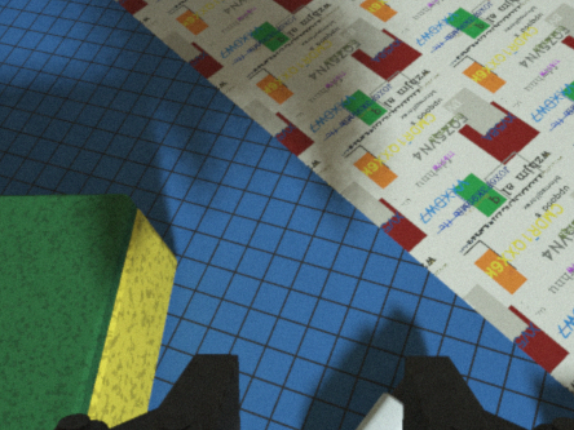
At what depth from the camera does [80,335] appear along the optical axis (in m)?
0.159

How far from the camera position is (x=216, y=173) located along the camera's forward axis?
8.86 inches

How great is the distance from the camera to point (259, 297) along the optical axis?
0.198m

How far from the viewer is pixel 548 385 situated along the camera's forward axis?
0.168 metres
